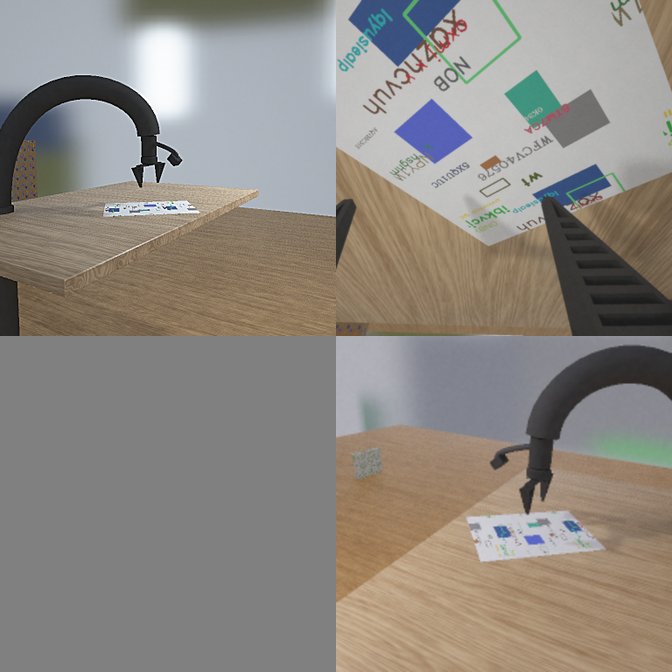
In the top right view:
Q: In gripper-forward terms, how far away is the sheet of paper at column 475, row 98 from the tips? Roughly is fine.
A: 7 centimeters
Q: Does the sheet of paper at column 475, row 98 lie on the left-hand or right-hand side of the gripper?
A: right
